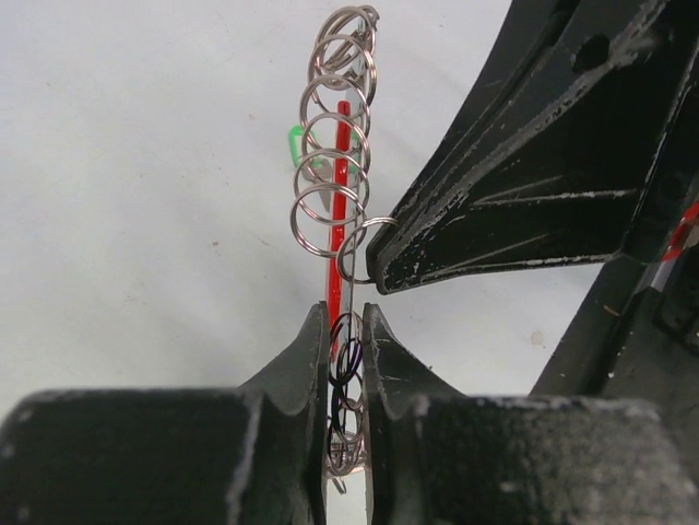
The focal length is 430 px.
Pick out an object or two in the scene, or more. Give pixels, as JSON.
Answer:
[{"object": "red band", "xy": [340, 209]}]

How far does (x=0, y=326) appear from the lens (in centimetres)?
27.2

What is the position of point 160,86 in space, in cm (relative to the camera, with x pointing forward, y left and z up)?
(38.4, 17.5, 16.2)

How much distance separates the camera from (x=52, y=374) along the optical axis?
0.264m

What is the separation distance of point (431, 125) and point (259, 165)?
172 mm

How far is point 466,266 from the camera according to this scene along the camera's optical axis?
0.135 meters

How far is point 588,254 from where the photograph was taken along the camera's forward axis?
0.138 metres

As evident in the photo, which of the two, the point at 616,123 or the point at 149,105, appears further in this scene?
the point at 149,105

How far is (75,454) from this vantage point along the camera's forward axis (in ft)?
0.103

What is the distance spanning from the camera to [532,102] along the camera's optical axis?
4.34 inches

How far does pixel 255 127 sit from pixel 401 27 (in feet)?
0.740

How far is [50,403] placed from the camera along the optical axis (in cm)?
3.4

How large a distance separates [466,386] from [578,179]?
8.21 inches

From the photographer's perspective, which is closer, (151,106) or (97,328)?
(97,328)

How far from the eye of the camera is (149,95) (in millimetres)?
378

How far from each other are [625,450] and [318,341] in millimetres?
82

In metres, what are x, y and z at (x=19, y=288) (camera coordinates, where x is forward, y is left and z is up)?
(0.285, 0.225, -0.015)

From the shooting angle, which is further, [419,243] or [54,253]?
[54,253]
